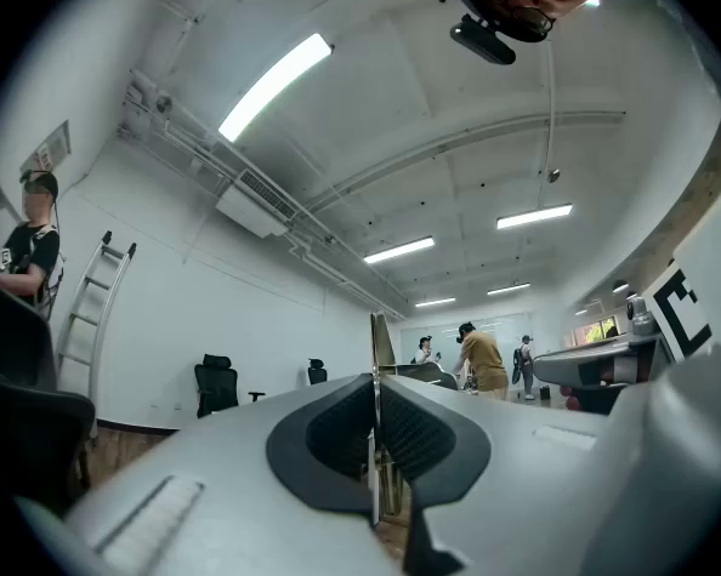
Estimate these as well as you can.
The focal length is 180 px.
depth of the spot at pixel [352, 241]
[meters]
8.70
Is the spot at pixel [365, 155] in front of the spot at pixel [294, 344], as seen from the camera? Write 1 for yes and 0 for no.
1
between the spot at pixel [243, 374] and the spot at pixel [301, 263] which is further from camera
spot at pixel [301, 263]
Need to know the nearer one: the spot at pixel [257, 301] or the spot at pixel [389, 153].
spot at pixel [389, 153]
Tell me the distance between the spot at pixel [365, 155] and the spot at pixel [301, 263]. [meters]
5.06
